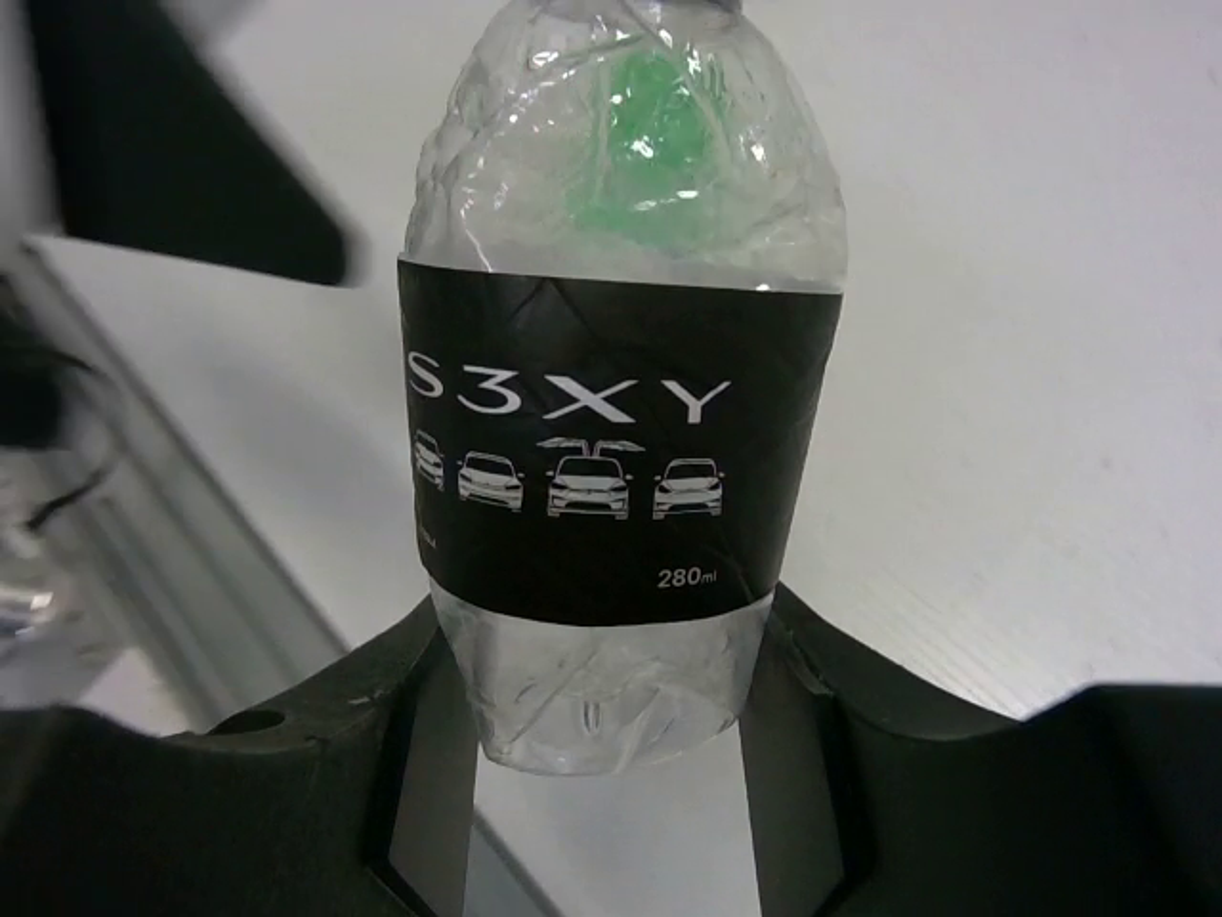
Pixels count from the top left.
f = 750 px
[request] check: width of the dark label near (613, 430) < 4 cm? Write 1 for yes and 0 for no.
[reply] 0
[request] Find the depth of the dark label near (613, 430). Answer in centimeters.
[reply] Approximately 8.9 cm.
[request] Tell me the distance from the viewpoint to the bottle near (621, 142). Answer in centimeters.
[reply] 9.0 cm.
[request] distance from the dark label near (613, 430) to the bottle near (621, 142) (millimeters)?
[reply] About 35 mm apart.
